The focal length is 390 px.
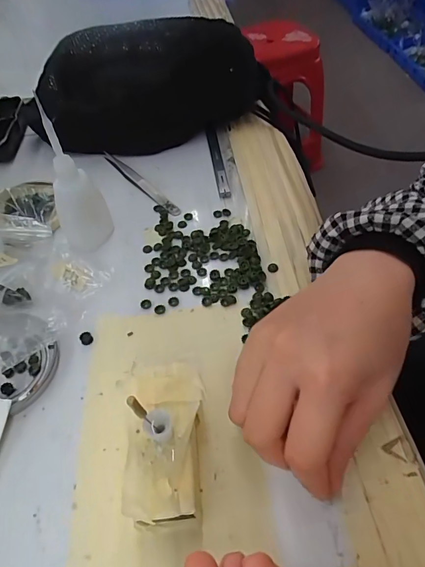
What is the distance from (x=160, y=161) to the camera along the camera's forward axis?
42.8 cm

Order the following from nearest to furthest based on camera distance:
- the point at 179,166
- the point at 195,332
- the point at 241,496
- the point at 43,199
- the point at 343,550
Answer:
the point at 343,550
the point at 241,496
the point at 195,332
the point at 43,199
the point at 179,166

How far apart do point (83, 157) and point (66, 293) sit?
202 mm

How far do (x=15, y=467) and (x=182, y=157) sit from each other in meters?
0.325

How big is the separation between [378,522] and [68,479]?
0.173 meters

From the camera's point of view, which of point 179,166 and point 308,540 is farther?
point 179,166

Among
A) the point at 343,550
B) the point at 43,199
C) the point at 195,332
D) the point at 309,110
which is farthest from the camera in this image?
the point at 309,110

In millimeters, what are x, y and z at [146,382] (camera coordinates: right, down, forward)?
(-39, 57, 226)

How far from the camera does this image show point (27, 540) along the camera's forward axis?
0.689 ft

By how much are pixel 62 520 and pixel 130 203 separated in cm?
26.2

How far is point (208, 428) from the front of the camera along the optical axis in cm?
24.2

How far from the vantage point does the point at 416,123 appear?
1.794 meters

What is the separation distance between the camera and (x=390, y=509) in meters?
0.209

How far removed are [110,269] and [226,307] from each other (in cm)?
10.2

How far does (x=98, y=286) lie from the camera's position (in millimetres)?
304

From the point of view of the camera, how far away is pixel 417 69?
2.050 m

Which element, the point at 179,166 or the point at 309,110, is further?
the point at 309,110

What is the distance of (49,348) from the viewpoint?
0.917 ft

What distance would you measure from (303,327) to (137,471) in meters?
0.109

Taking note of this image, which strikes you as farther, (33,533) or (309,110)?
(309,110)

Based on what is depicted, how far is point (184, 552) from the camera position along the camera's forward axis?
0.657 feet

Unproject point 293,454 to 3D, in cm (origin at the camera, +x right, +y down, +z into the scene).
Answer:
(3.8, 8.0, 18.4)

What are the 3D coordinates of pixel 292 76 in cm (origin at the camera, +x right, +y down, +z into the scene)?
(28.5, -73.8, 139.3)
